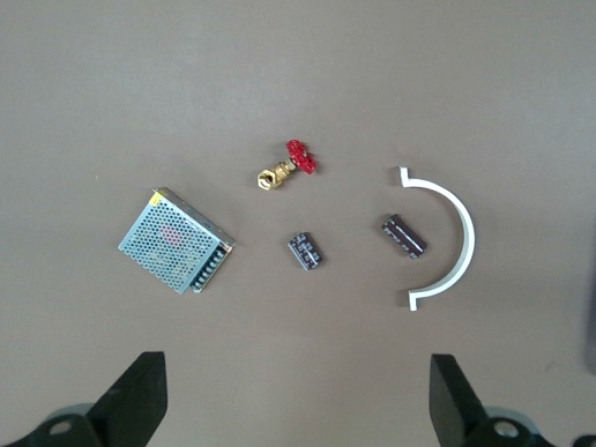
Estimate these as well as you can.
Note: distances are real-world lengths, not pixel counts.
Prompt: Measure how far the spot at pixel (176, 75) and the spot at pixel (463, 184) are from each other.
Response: 42.1 cm

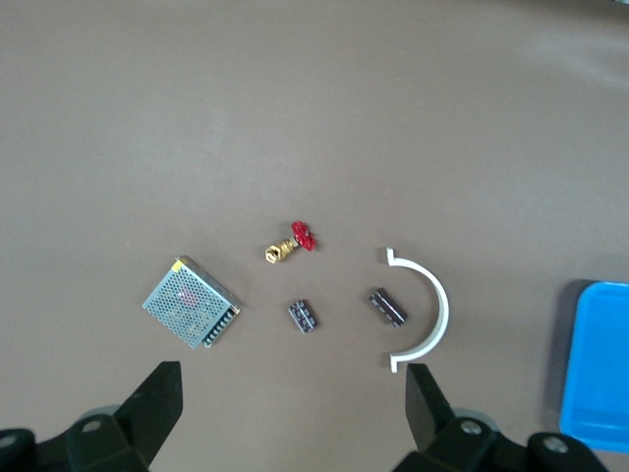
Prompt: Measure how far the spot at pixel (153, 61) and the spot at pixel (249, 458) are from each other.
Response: 68.6 cm

